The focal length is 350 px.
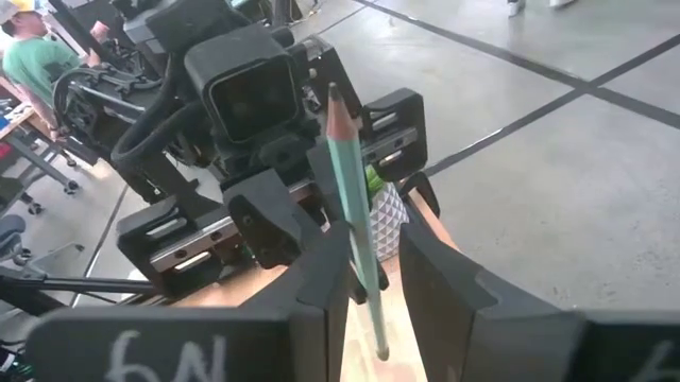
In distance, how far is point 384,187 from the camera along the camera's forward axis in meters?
0.521

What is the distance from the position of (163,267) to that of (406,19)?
13.977ft

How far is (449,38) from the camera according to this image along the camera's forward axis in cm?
305.1

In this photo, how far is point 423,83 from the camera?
8.830ft

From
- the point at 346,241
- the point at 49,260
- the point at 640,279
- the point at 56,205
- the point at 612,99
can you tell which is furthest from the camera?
the point at 56,205

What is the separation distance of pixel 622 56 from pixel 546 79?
0.372 metres

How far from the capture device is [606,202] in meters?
1.353

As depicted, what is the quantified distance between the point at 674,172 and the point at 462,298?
1787 millimetres

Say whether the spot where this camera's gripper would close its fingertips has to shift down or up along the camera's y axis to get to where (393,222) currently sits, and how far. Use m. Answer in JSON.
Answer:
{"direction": "down", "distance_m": 0.035}

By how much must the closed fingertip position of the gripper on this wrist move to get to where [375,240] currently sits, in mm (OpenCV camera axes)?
(48, 63, 438)

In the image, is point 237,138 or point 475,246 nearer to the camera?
point 237,138

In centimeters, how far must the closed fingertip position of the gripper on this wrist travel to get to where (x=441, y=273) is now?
3.7

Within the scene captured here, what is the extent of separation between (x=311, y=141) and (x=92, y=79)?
32.5 cm

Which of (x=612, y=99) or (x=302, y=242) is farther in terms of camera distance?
(x=612, y=99)

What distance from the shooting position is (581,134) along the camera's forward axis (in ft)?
5.407

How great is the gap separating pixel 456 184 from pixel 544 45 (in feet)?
4.418

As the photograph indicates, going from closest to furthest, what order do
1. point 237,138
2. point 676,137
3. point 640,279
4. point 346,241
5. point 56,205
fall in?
1. point 346,241
2. point 237,138
3. point 640,279
4. point 676,137
5. point 56,205

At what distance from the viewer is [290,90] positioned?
7.35 inches

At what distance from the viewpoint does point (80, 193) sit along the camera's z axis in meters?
4.131

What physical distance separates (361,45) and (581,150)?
2.918 meters

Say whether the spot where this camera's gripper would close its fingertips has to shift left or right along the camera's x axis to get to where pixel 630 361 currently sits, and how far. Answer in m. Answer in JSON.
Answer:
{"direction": "right", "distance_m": 0.019}

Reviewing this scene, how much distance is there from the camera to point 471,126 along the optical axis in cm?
207.1

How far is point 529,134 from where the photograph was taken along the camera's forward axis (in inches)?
71.18

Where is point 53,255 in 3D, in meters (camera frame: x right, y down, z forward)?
(-2.672, 0.624, 3.185)

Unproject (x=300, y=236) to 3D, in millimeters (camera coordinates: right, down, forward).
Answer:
(-18, 22, 157)

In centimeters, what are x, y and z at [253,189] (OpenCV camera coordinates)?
(-4.3, 0.0, 17.2)

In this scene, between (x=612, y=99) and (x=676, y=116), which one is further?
(x=612, y=99)
